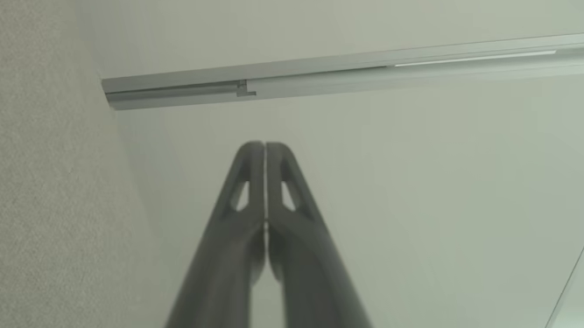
Of the two, the spot at pixel column 445, row 187 and the spot at pixel column 432, row 94, which one is farther back?
the spot at pixel column 445, row 187

Tell me how far into the scene the spot at pixel column 359, row 226 sits, measured from the camera. In millimeters, please.
approximately 873 mm

So how far away from us is the spot at pixel column 94, row 24 in this picture in millimeters?
approximately 606 mm

Who's closer to the camera, the spot at pixel column 348, row 109 or the spot at pixel column 570, row 281?
the spot at pixel column 348, row 109

What's the z-distance of the spot at pixel column 503, row 278 from the camera in millimeters?
approximately 964 mm

what's the real distance the spot at pixel column 359, row 226 to the spot at pixel column 432, row 94
In millimeters, please.
approximately 310 mm

What's the distance between the spot at pixel column 445, row 187 and the spot at pixel column 570, row 281 in millimeters?
approximately 410 mm

